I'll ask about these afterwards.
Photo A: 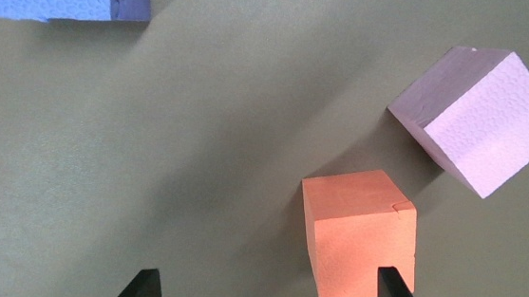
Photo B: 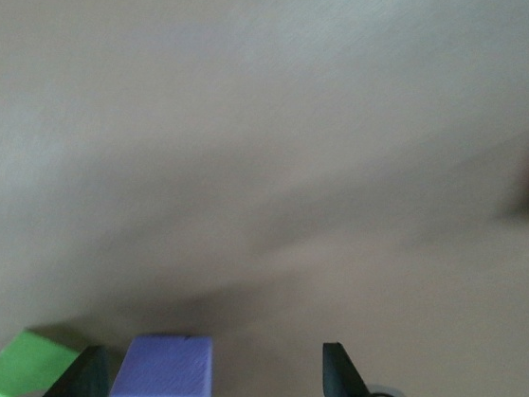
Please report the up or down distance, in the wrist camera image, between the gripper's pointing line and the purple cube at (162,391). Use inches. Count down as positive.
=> +2.1
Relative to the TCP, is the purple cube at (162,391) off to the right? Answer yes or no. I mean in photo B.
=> No
